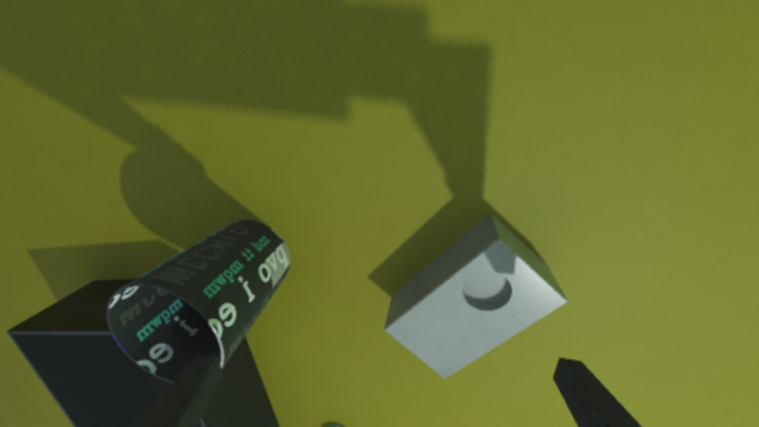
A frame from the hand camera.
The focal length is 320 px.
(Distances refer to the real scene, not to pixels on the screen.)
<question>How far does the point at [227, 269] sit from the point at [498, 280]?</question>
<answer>11.4 cm</answer>
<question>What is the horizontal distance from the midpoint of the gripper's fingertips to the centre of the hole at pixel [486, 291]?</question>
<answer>3.6 cm</answer>
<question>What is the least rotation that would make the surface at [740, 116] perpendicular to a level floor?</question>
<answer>90 deg</answer>
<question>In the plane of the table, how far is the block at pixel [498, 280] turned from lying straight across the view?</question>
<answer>49 deg</answer>
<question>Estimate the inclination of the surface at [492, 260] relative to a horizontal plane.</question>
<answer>0 deg</answer>
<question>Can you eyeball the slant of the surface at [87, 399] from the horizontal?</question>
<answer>90 deg</answer>
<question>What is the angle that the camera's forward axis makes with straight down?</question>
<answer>25 deg</answer>
